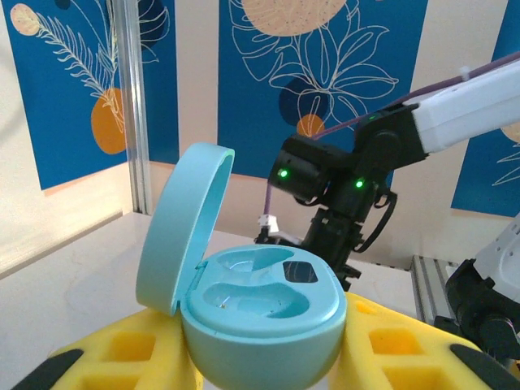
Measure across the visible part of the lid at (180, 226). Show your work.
Real span ≈ 4.1 cm
Opposite edges: (152, 307), (211, 143)
Apparent span = √((211 − 152)² + (307 − 143)²) = 174 px
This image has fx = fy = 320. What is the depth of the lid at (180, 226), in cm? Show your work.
Depth = focal length × real span ÷ apparent span = 320 × 4.1 ÷ 174 = 7.5 cm
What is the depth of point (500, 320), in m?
0.349
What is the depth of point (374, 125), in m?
0.324
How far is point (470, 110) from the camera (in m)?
0.303
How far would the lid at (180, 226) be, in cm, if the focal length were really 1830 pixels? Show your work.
Depth = focal length × real span ÷ apparent span = 1830 × 4.1 ÷ 174 = 43.1 cm
